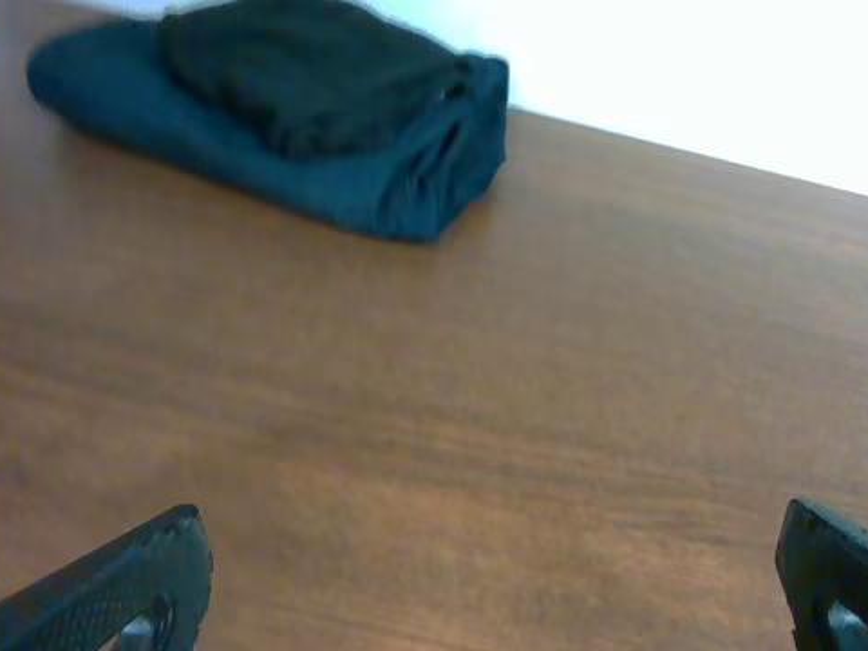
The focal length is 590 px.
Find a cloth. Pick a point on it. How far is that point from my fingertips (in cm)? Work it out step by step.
Where the fingertips would meet: pixel (494, 534), depth ≈ 9.5 cm
Cloth: pixel (319, 71), depth ≈ 37.5 cm
Ahead = object depth - fingertip depth = 37.5 - 9.5 = 28.0 cm
Right of the fingertips ≈ -11.5 cm
Down from the fingertips ≈ -19.8 cm
Straight-line distance = sqrt(ahead^2 + right^2 + down^2) = sqrt(28.0^2 + (-11.5)^2 + (-19.8)^2) = 36.2 cm
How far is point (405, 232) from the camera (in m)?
0.349
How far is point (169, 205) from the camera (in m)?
0.344
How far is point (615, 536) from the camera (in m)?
0.240
